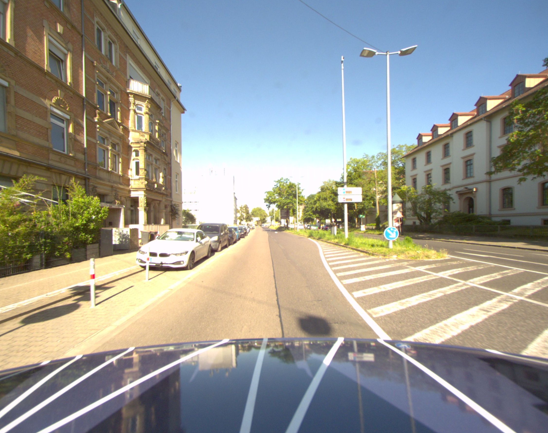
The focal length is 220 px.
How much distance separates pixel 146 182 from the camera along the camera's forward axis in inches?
683

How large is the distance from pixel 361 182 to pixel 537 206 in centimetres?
1820

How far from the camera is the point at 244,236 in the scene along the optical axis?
27026mm

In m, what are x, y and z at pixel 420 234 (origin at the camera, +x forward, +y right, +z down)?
(28.67, 18.35, 2.35)

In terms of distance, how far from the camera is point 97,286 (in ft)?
18.9

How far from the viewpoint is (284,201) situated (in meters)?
40.3

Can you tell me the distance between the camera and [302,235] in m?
27.3

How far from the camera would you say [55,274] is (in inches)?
270

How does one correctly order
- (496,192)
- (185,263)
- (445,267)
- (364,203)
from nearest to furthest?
(185,263) → (445,267) → (496,192) → (364,203)

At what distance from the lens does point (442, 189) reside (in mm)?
33776

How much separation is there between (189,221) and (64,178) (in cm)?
3003

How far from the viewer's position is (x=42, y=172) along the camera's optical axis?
10.3 meters

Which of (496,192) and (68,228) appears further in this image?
(496,192)

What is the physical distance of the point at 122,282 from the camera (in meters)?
6.30

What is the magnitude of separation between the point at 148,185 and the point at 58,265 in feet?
36.9

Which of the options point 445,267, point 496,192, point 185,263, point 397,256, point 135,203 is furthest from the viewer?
point 496,192

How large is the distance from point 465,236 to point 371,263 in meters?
20.2

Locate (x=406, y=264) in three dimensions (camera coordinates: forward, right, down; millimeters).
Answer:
(8412, 4892, 1821)

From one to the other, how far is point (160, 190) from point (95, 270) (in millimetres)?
13259

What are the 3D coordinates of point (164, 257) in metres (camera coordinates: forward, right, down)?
(7.07, -3.60, 1.34)

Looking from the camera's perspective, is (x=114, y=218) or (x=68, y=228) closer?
(x=68, y=228)

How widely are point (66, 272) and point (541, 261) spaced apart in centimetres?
1830
